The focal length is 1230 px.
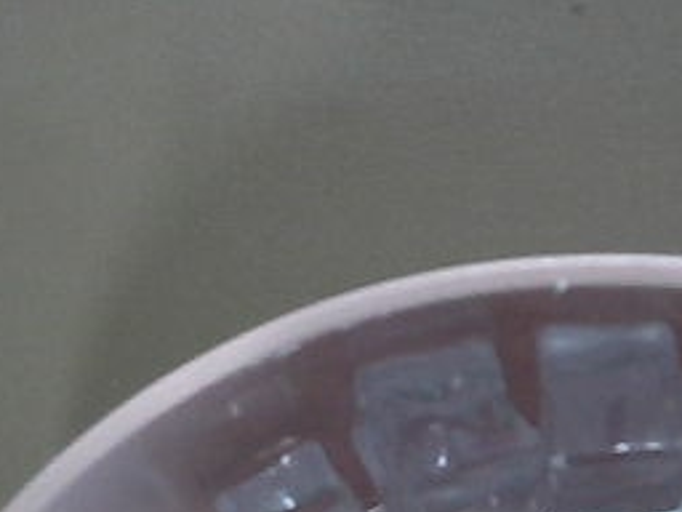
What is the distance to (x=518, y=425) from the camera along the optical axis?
0.18 meters

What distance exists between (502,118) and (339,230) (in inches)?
1.49

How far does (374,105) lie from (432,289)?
10.6 centimetres

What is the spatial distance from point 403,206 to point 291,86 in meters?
0.03

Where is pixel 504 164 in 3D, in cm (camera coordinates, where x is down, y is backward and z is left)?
(-1.7, -23.4, -3.1)

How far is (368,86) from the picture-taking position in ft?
0.78

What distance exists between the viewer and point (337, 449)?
19.5 centimetres

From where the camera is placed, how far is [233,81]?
24.2 centimetres

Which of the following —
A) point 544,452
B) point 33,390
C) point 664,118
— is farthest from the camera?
point 33,390

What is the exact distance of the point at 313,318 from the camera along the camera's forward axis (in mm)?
140

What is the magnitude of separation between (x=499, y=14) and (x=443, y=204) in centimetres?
3.7

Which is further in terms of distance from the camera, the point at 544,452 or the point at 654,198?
the point at 654,198

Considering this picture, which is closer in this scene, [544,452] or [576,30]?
[544,452]

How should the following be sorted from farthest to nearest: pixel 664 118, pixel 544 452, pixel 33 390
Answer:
1. pixel 33 390
2. pixel 664 118
3. pixel 544 452

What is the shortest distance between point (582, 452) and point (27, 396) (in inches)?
4.90

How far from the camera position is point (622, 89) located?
0.23 meters

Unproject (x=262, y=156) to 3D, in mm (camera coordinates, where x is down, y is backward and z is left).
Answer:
(-20, -242, 15)

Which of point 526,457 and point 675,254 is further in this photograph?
point 675,254

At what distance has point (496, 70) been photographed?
23.3 centimetres

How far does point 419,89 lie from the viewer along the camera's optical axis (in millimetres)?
236

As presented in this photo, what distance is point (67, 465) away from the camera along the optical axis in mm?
146

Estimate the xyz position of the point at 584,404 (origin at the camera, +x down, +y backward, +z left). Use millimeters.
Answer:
(21, -177, -35)

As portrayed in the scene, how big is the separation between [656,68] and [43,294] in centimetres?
12.9
